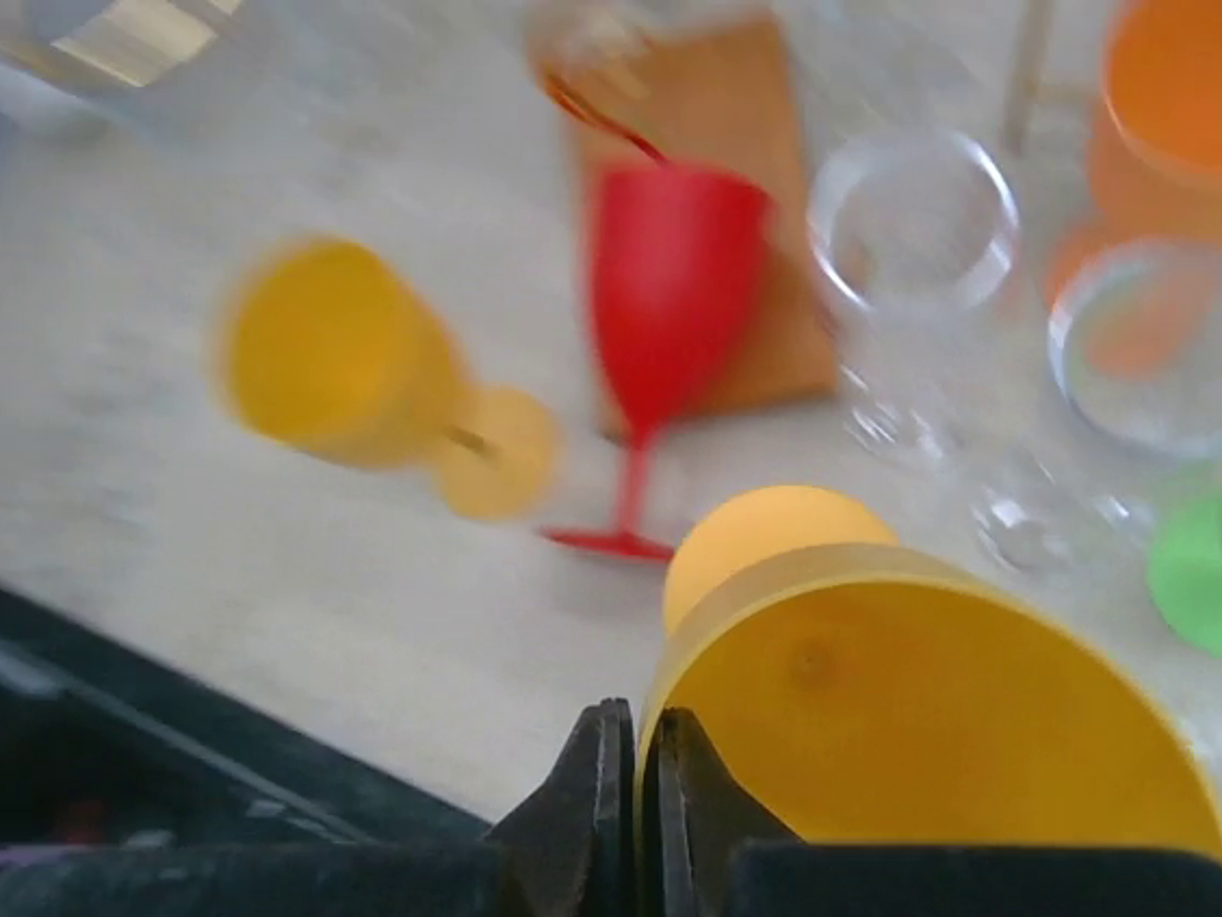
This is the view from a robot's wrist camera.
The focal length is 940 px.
(1) To pick up the yellow goblet @ [349, 380], how wide is it across?
[A] 0.066 m [B] 0.124 m [C] 0.035 m
Solution: A
(2) Which would the camera see as farther away: the yellow goblet @ [349, 380] or the wooden block @ [698, 92]?
[A] the yellow goblet [B] the wooden block
Solution: B
